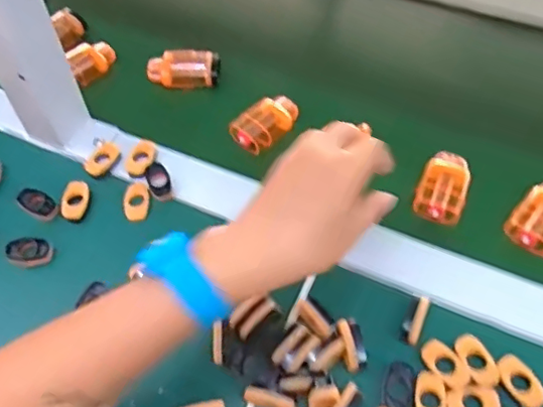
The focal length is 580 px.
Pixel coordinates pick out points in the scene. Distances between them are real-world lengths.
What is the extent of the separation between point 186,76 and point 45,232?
0.657ft

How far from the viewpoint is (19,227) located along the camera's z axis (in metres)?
0.44

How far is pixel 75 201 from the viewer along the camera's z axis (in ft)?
1.49

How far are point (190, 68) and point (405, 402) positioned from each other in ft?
1.14

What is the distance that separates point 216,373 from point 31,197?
0.21 metres

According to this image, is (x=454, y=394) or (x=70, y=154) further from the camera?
(x=70, y=154)

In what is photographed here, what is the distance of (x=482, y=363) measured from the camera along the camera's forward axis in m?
0.38

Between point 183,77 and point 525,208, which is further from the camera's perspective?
point 183,77

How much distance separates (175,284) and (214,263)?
2.4 cm

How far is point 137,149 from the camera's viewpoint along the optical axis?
47.8cm

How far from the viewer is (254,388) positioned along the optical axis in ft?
1.21

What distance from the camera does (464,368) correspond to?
37.9 cm

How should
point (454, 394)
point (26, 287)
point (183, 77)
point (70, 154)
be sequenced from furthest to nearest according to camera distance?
point (183, 77), point (70, 154), point (26, 287), point (454, 394)

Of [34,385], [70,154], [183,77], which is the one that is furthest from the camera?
[183,77]

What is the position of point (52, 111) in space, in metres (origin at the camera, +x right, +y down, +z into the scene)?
(-0.177, -0.074, 0.459)

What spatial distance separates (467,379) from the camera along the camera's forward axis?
374 mm

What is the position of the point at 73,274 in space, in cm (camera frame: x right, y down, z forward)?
(-15.0, 5.4, 42.9)

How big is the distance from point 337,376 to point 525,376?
12.0cm

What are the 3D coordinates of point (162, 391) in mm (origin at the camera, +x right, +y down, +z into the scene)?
(-72, 123, 376)

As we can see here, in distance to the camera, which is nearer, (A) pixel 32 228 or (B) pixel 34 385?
(B) pixel 34 385

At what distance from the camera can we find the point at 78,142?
48.8cm

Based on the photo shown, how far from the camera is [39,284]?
0.43 meters

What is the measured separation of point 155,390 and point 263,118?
242 millimetres
